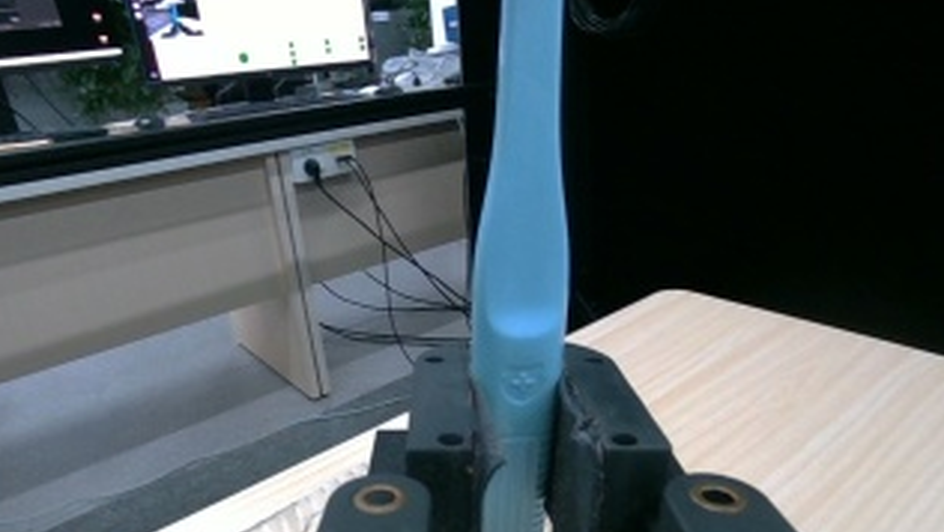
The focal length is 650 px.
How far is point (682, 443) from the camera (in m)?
0.418
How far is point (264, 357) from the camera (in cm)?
198.2
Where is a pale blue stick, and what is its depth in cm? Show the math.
Pixel: (521, 243)
Edges: (472, 348), (558, 350)
Apparent size = √((558 - 472)² + (350 - 348)²) = 86 px
Physical size ≈ 1.2 cm
Distance from the camera = focal length · physical size / apparent size = 650 · 1.2 / 86 = 9.1 cm
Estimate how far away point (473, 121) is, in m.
1.350
